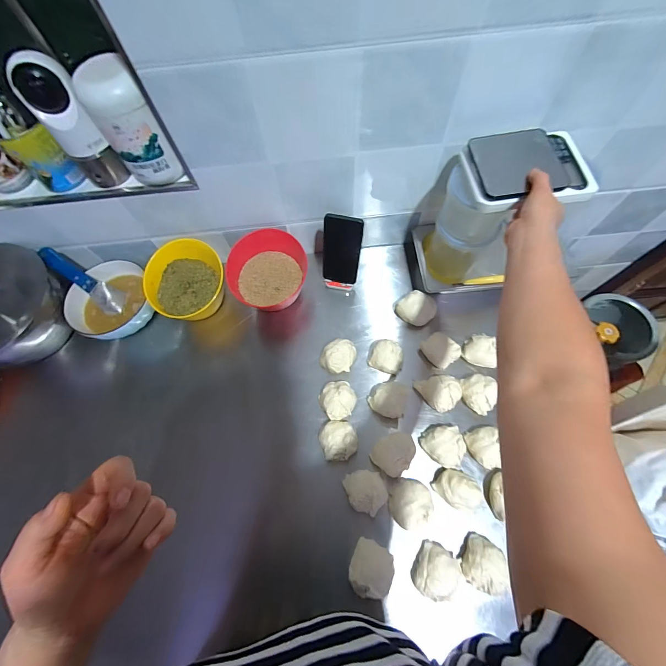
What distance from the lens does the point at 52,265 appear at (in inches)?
24.20

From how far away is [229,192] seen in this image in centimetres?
58.6

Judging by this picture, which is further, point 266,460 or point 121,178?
point 266,460

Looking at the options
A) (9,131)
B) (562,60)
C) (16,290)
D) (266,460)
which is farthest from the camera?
(266,460)

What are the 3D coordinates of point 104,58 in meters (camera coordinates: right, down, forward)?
(-0.313, -0.378, 0.422)

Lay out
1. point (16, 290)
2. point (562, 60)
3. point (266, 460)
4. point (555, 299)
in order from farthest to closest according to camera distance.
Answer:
point (266, 460) > point (16, 290) > point (562, 60) > point (555, 299)

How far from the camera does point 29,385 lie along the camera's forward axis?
683 millimetres

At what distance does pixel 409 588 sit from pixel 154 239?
0.813 m

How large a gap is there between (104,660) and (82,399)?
508mm

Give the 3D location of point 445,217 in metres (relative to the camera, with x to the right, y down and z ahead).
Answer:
(0.208, -0.215, 0.571)

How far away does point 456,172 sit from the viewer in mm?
511

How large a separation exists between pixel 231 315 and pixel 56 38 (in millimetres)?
545

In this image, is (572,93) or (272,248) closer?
(572,93)

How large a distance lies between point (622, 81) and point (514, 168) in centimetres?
19.6

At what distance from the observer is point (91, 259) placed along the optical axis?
69.5cm

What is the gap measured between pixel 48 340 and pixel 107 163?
1.212 feet

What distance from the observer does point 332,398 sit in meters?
0.577

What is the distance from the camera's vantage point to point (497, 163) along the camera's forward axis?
464 mm

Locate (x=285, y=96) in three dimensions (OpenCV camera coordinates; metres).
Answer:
(-0.066, -0.333, 0.433)

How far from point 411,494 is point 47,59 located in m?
0.856

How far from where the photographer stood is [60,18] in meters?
0.501

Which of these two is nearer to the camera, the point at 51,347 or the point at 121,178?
the point at 121,178

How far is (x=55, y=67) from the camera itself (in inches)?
17.17
